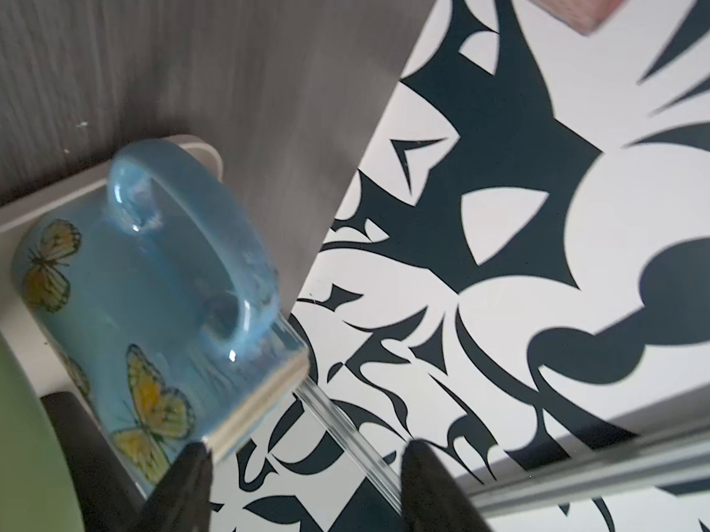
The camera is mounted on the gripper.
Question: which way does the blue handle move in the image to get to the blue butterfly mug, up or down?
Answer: Down.

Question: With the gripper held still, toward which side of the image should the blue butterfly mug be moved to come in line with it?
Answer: Right.

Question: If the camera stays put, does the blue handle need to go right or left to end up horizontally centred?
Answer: Right.

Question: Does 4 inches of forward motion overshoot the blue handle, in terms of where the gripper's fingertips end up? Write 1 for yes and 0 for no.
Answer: 1

